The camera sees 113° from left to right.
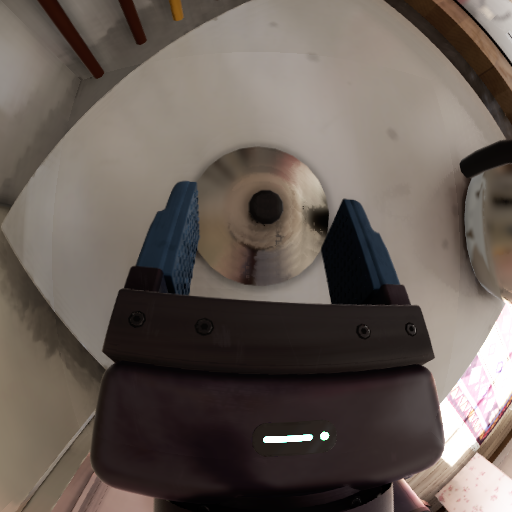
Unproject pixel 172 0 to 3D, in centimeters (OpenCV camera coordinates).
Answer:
(-11.7, -35.8, 22.4)

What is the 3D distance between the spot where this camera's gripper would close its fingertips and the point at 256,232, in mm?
61

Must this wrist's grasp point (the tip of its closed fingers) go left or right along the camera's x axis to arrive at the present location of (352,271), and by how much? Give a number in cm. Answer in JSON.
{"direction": "right", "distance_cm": 3.5}

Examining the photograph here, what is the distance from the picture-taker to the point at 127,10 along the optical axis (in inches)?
7.56

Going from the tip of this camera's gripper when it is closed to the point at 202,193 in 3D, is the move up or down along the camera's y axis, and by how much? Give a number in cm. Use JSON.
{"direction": "up", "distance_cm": 3.0}

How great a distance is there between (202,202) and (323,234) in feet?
0.33

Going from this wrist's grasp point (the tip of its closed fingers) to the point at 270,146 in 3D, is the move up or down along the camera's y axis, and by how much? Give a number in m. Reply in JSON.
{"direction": "up", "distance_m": 0.075}

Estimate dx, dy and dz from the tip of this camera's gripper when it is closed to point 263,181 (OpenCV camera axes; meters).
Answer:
(0.000, -0.037, 0.061)

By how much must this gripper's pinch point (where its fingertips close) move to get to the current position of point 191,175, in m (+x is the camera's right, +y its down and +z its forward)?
(-0.059, -0.048, 0.074)

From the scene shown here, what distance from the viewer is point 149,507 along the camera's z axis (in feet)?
1.87

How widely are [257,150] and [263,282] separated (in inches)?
4.26

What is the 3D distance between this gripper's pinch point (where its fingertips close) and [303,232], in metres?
0.07

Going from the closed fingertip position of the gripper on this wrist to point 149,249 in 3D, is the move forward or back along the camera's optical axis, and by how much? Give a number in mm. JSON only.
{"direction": "back", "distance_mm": 47}

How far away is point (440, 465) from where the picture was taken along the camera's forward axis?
1.25 meters

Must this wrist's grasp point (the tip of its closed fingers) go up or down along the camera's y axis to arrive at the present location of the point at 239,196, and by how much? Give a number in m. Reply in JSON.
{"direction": "up", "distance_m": 0.025}

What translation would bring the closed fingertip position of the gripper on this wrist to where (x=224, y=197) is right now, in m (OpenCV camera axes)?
(-0.029, -0.025, 0.060)

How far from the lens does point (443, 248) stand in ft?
0.75

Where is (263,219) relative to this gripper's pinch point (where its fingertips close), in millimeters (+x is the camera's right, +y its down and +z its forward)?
(0, -5, 40)

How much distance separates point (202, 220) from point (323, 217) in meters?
0.10

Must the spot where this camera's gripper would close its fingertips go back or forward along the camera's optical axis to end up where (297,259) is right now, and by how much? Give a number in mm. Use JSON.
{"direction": "forward", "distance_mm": 74}
